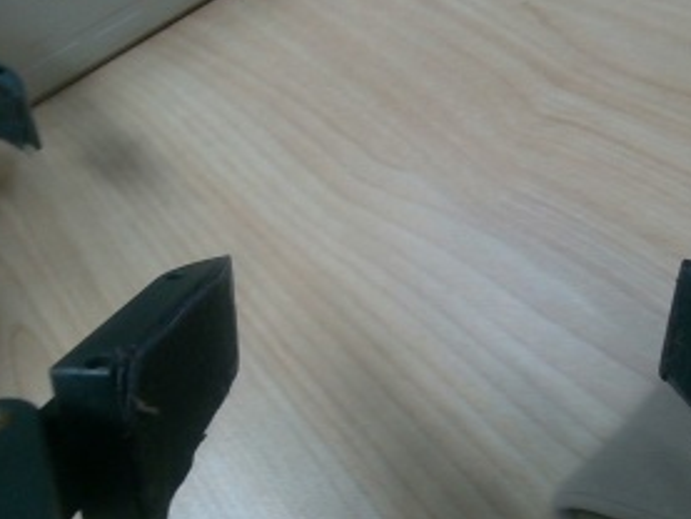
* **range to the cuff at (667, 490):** 105 mm
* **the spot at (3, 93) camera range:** 169 mm
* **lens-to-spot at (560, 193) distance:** 161 mm
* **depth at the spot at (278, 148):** 206 mm
